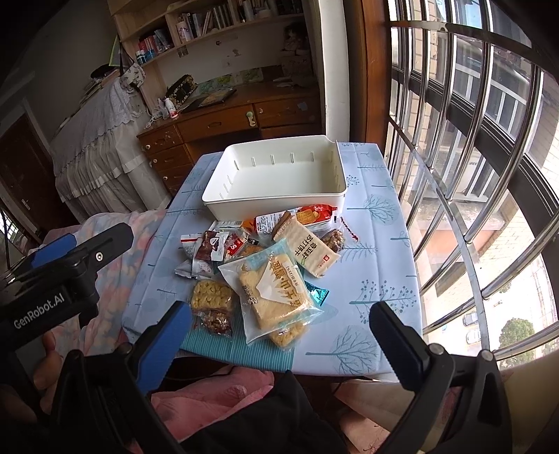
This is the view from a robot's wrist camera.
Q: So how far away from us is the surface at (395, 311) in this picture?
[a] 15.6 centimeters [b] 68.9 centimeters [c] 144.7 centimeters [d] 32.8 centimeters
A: [d] 32.8 centimeters
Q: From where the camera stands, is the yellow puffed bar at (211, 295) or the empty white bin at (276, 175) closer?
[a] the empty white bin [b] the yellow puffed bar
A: [b] the yellow puffed bar
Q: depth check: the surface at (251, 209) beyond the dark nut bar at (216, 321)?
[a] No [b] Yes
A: [b] Yes
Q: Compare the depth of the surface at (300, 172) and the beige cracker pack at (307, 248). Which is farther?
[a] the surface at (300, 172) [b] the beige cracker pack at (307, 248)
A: [a] the surface at (300, 172)
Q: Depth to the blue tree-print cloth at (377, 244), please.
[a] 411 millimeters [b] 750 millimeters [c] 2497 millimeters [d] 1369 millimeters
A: [a] 411 millimeters
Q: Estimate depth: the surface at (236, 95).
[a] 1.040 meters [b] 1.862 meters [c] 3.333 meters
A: [a] 1.040 meters
